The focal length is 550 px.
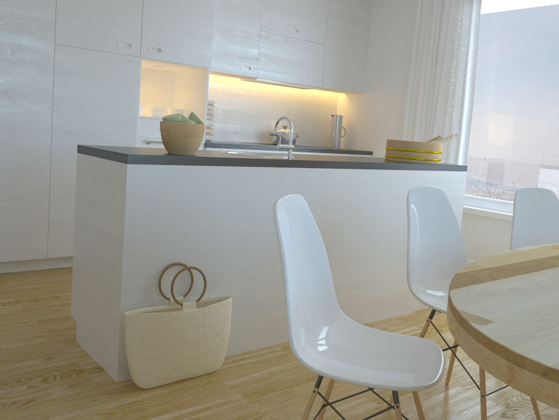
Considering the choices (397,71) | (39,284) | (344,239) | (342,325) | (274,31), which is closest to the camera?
(342,325)

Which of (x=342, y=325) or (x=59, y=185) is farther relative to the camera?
(x=59, y=185)

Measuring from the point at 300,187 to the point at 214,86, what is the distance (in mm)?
2636

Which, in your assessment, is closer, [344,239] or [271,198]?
[271,198]

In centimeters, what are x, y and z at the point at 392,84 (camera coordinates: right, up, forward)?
(114, 126, 549)

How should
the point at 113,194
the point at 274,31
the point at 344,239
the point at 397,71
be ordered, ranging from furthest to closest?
the point at 397,71, the point at 274,31, the point at 344,239, the point at 113,194

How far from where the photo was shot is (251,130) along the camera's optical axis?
17.9ft

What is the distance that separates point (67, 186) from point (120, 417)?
7.21 feet

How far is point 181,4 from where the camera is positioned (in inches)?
164

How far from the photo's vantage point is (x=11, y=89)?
3555mm

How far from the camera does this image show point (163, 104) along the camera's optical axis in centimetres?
483

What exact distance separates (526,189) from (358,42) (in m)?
3.34

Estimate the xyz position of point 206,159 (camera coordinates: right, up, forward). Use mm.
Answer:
(-324, 223, 2448)

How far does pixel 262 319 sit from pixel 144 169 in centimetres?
100

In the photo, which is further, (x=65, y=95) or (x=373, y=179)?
(x=65, y=95)

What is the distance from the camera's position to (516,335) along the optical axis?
1.08 meters

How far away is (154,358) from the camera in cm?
229

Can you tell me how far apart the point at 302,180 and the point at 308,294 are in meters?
1.18

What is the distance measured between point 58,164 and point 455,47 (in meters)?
3.42

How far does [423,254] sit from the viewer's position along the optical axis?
2.29m

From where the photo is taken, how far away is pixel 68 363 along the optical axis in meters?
2.50

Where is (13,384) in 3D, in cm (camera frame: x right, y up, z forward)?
(-106, -70, 228)

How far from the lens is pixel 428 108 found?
505 cm
